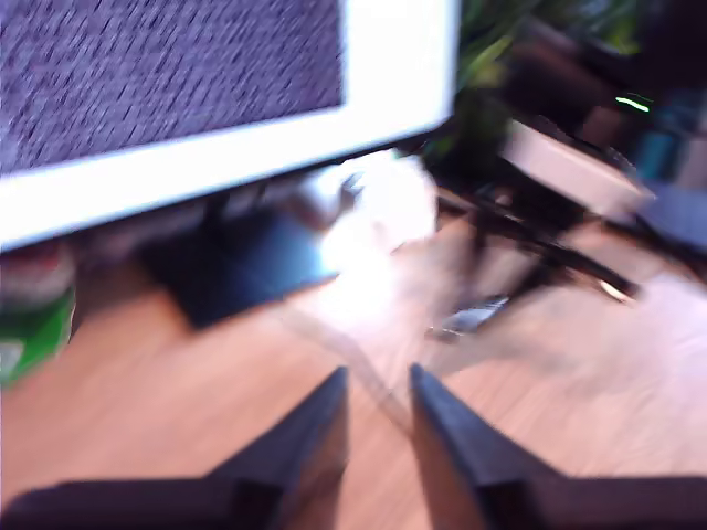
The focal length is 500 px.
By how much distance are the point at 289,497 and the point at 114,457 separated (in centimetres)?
36.5

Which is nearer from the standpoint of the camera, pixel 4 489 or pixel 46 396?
pixel 4 489

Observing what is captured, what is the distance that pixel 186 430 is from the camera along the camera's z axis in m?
0.401

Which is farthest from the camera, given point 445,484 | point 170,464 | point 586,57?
point 170,464

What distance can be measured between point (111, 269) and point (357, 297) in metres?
0.283

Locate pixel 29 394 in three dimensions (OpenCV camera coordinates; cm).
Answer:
(-28.5, 10.1, 42.4)

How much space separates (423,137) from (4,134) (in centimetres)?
42.3

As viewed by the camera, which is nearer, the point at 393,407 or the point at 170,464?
the point at 170,464

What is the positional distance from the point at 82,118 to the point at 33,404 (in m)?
0.237

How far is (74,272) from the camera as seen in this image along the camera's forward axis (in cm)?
55.1

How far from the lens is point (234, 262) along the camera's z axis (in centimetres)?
57.7

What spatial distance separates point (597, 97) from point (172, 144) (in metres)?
0.334

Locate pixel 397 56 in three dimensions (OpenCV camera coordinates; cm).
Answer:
(3.3, -23.4, 53.5)

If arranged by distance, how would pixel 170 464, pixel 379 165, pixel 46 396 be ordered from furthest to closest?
pixel 379 165 > pixel 46 396 > pixel 170 464

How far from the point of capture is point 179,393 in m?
0.429

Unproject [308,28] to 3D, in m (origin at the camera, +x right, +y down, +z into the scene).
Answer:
(-0.053, -0.226, 0.459)

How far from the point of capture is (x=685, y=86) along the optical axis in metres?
0.311

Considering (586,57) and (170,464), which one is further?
(170,464)

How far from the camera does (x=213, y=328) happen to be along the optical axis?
1.629 ft

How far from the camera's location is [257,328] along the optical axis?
1.636ft

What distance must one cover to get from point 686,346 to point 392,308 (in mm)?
292

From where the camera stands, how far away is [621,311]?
0.537 metres

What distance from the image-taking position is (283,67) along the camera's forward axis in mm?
461
